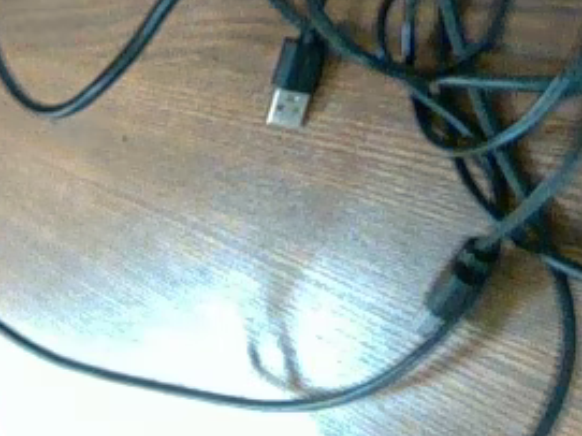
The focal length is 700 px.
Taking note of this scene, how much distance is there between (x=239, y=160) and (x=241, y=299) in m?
0.052

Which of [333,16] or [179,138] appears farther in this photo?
[179,138]

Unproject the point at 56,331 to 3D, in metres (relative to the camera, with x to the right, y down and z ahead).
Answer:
(-0.124, 0.060, 0.374)

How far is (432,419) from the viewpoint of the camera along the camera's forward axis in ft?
0.652

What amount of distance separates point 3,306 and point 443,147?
33.2 cm

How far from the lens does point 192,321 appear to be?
0.284 metres

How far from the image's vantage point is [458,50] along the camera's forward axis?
19.0cm

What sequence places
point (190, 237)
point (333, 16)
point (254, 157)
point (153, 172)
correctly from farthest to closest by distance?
point (153, 172)
point (190, 237)
point (254, 157)
point (333, 16)

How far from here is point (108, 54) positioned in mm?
345

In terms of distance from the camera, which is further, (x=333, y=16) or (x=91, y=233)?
(x=91, y=233)

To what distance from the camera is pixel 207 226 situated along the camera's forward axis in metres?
0.279

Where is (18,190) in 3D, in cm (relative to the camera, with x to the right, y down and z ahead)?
(-16.7, -1.7, 42.4)

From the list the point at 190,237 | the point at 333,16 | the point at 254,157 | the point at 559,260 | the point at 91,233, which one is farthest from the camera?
the point at 91,233

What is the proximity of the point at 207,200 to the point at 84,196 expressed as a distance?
0.351 ft

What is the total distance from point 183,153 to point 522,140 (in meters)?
0.154

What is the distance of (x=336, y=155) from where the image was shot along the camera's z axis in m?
0.228

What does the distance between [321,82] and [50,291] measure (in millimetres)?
223

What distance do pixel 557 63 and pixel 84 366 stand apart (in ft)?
0.873

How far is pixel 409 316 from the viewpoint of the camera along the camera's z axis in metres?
0.205

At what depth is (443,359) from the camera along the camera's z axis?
0.645 ft

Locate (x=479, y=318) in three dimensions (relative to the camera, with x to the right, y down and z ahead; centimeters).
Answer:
(5.0, 2.6, 18.8)

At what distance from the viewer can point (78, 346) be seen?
0.356 m

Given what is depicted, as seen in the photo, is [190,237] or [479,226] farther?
[190,237]
